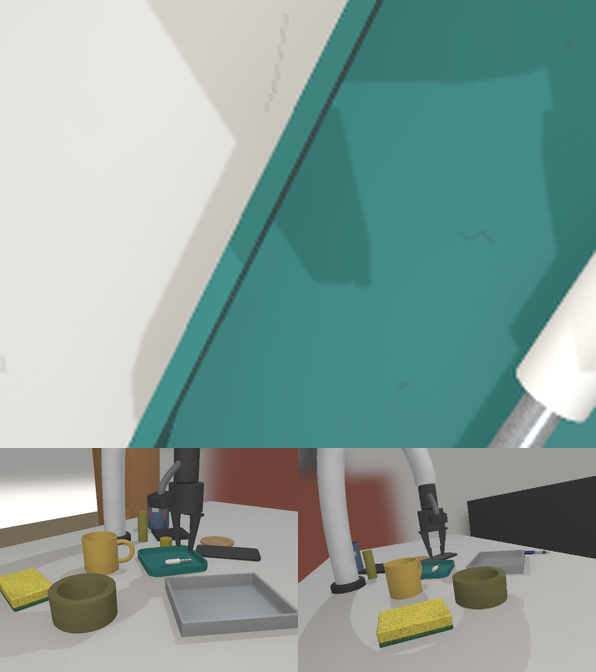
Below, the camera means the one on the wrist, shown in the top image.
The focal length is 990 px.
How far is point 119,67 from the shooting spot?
0.490 feet

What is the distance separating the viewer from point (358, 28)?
0.411ft

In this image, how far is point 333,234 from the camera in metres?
0.148

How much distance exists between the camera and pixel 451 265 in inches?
5.73

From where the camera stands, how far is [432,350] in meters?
0.150

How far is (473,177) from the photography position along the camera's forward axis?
0.141 meters

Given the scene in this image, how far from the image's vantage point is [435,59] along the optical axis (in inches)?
5.42
